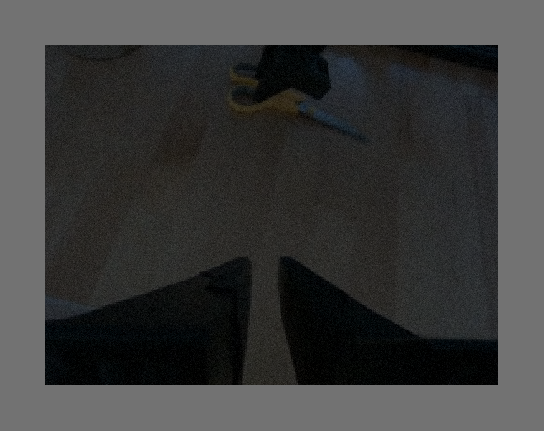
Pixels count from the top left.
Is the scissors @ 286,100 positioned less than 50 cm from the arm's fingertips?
yes
